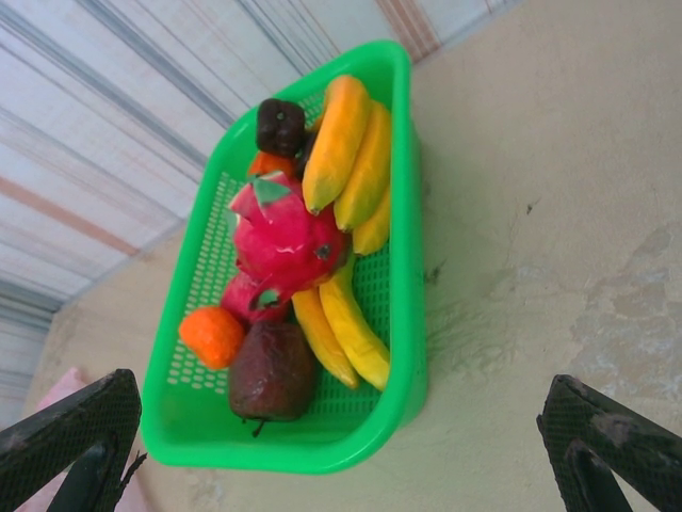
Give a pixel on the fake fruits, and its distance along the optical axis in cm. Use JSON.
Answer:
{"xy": [289, 243], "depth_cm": 31.0}

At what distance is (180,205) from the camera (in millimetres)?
708

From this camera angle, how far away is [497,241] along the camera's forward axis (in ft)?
1.11

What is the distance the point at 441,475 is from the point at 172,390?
23.8 cm

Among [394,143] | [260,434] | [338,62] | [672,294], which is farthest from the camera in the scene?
[338,62]

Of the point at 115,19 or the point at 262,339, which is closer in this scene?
the point at 262,339

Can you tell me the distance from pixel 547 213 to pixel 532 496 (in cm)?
19.7

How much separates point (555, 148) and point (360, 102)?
0.17 metres

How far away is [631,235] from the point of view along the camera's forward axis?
28.1 cm

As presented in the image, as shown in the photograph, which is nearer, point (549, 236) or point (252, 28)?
point (549, 236)

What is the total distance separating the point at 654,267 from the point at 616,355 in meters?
0.06

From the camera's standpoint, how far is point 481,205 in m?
0.36

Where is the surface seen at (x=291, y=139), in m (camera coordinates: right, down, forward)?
(-0.049, -0.119, 0.437)

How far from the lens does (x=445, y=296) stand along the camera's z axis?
0.34m

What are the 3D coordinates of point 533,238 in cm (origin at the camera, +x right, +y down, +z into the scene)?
(15.0, -1.2, 32.2)

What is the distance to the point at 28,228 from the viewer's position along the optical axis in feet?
2.37

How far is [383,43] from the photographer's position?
0.39m

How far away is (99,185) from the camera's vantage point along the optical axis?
65.9 cm
